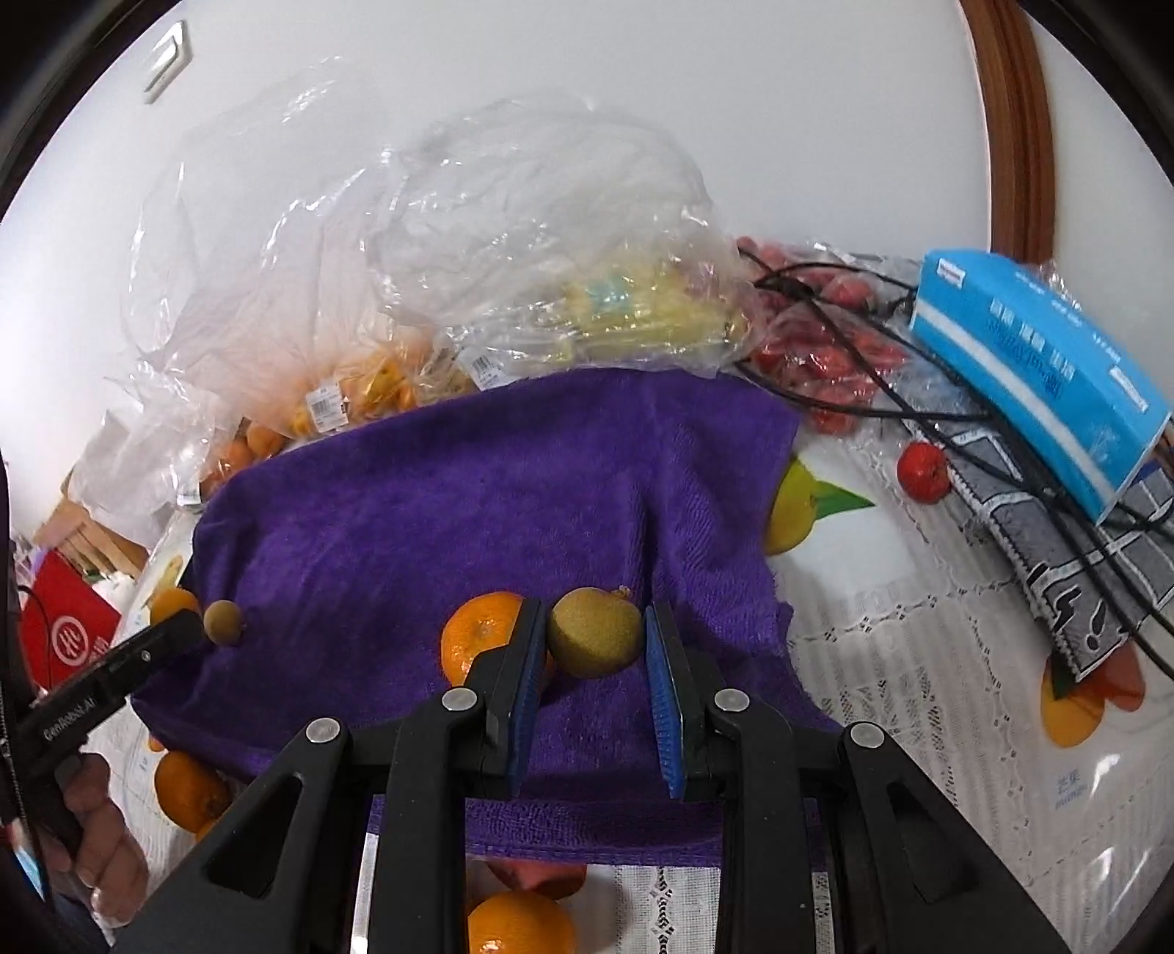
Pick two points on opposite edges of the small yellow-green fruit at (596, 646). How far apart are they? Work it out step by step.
Real size ≈ 2.3 cm
Opposite edges: (596, 588), (596, 678)
Apparent size = 678 - 588 = 90 px
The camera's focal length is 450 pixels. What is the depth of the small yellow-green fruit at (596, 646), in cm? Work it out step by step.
Distance from the camera = focal length × real size / apparent size = 450 × 2.3 / 90 = 11.5 cm
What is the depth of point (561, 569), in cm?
18.5
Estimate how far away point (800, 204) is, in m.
0.30
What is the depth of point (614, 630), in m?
0.11
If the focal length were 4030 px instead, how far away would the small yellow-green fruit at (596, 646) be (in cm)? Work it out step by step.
Distance from the camera = focal length × real size / apparent size = 4030 × 2.3 / 90 = 103.0 cm
